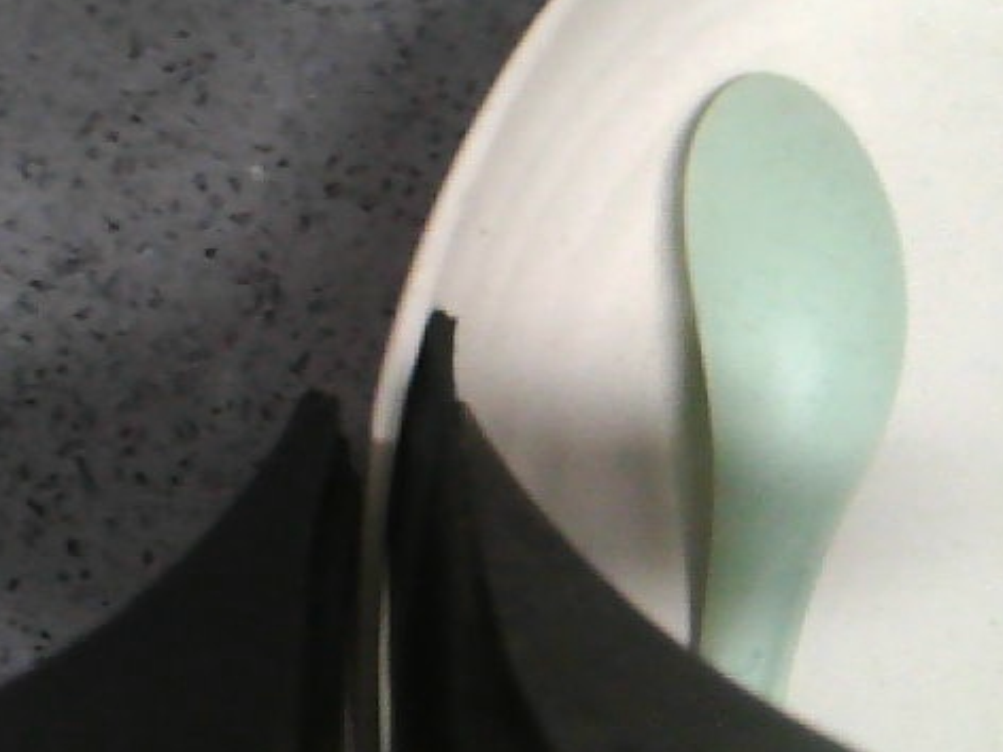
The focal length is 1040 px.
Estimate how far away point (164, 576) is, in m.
0.080
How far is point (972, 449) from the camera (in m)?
0.184
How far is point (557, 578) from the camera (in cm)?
8.2
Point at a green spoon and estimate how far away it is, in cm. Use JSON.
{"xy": [789, 226], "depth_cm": 17.3}
